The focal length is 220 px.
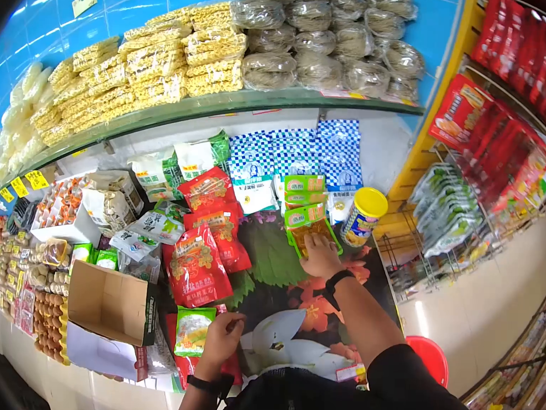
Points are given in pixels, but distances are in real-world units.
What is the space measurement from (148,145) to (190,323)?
0.638 m

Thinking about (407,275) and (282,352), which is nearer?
(282,352)

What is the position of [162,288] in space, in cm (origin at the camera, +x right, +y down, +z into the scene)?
(-34.7, 25.9, 58.8)

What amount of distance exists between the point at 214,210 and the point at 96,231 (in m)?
0.519

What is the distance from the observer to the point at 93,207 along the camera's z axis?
58.8cm

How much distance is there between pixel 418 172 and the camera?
51.9 centimetres

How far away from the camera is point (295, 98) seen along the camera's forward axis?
0.365 metres

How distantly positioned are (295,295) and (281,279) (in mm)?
63

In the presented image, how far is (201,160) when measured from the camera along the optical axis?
0.716 m

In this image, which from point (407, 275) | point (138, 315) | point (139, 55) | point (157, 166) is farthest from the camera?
point (157, 166)

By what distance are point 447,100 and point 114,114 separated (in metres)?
0.704

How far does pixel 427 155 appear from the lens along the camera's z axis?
0.470m

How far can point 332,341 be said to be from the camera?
0.513 m

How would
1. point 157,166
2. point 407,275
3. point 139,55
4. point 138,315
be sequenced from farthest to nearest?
point 157,166 > point 407,275 > point 138,315 > point 139,55

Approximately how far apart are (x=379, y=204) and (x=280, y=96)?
0.398 m

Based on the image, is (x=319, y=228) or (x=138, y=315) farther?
(x=319, y=228)

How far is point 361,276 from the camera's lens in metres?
0.630

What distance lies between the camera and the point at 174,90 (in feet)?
1.078

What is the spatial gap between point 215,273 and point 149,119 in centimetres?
44.0

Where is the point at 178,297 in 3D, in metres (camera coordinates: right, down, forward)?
(-0.285, 0.273, 0.565)

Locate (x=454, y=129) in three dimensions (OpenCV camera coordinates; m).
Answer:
(0.384, -0.165, 0.327)

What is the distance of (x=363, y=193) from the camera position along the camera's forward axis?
569 millimetres

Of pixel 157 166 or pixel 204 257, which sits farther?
pixel 157 166
